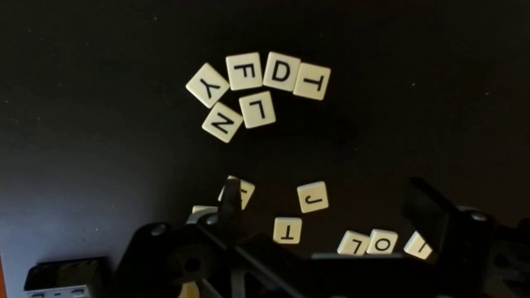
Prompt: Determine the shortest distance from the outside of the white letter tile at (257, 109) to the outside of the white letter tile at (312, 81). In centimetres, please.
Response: approximately 1.4cm

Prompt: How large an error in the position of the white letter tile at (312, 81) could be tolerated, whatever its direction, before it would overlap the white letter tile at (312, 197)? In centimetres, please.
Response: approximately 5.6cm

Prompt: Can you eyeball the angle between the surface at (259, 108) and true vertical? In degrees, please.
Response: approximately 89 degrees

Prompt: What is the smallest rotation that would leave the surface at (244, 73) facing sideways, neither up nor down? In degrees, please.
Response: approximately 88 degrees

